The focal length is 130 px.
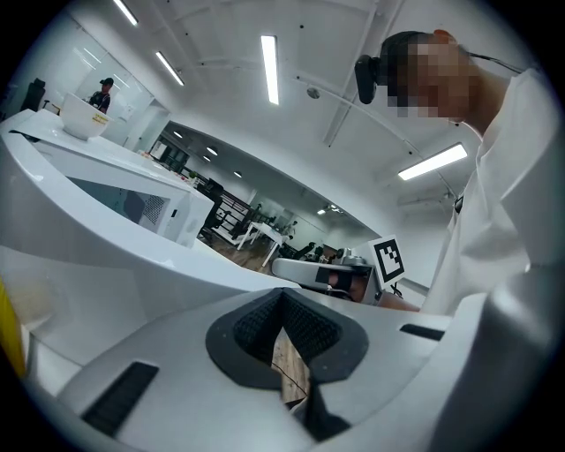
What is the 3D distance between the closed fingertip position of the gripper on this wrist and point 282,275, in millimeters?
62

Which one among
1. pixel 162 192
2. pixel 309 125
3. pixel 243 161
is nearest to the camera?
pixel 162 192

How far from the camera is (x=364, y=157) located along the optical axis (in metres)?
2.696

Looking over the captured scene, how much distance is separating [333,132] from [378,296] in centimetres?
333.5

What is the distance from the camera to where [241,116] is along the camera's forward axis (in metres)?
2.981

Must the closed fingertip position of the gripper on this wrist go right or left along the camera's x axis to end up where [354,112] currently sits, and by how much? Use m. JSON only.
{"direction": "right", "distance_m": 1.318}

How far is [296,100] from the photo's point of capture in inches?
88.98

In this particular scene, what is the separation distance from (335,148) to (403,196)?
222.4 centimetres

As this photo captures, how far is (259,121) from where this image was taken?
2973 mm

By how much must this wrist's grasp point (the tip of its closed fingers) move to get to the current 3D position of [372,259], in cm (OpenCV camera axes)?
(11.0, -0.7, 4.2)

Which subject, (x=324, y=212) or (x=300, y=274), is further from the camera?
(x=324, y=212)

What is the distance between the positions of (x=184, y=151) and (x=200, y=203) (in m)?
6.095

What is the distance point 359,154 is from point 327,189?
1.167 metres

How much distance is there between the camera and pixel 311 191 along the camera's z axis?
317.8 cm

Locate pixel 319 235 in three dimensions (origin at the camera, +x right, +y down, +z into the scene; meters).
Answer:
(1.392, 0.415, 4.834)

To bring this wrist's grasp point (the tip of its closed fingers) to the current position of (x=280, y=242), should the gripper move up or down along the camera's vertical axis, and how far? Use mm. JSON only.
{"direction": "down", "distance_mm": 355}

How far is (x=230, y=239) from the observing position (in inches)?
120.79

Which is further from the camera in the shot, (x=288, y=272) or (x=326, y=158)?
(x=326, y=158)

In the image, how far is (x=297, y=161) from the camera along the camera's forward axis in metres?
3.070

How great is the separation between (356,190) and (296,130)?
213.3 cm

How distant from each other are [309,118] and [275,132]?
899 mm

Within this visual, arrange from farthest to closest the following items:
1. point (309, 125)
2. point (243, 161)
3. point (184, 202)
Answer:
point (243, 161)
point (309, 125)
point (184, 202)

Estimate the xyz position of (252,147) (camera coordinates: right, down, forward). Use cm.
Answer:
(-73.3, -195.3, 310.0)

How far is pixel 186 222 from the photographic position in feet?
0.997

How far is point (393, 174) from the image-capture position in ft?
7.651

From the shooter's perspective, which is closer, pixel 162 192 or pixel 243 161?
pixel 162 192

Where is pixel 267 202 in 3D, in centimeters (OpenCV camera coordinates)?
(-48.9, -77.0, 469.7)
